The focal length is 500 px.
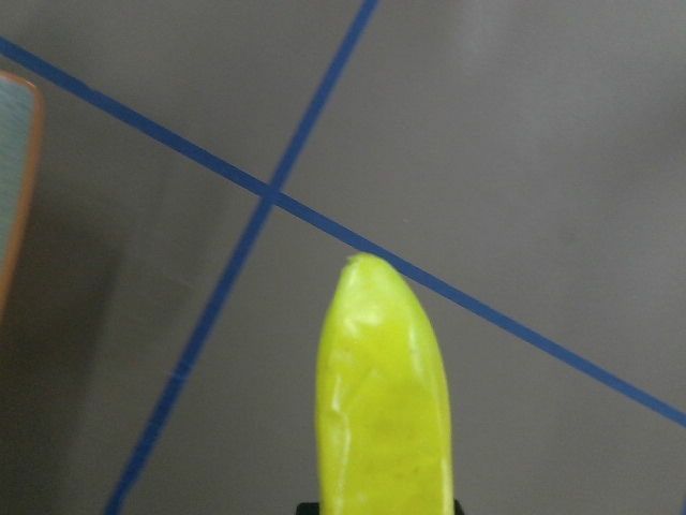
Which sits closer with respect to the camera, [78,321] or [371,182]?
[78,321]

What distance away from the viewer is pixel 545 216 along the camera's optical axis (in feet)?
1.316

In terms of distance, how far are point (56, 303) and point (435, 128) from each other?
0.295m

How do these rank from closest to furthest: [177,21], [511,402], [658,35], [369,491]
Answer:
[369,491] < [177,21] < [511,402] < [658,35]

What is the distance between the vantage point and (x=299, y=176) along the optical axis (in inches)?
14.18

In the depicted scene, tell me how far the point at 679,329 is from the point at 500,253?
0.176 m

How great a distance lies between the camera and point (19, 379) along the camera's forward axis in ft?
1.016

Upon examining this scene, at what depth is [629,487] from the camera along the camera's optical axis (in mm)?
395

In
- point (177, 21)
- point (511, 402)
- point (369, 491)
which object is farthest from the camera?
point (511, 402)

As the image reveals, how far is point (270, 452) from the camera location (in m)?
0.339

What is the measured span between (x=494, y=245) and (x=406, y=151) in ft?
0.328

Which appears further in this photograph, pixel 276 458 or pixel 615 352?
pixel 615 352

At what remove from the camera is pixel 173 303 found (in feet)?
1.094

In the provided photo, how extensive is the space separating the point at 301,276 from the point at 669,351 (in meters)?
0.316

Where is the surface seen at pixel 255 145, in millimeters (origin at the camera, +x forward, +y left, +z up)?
(355, 62, 81)

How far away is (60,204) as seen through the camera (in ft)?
1.062

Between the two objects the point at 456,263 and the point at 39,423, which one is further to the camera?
the point at 456,263

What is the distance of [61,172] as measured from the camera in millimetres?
325

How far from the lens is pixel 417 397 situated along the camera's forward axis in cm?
14.0

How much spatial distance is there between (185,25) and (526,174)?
281 millimetres

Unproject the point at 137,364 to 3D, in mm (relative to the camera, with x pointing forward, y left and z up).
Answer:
(325, 134, -68)

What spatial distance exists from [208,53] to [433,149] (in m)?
0.180

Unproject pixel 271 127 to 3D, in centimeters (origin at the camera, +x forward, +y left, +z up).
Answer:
(35.9, 5.1, 9.5)
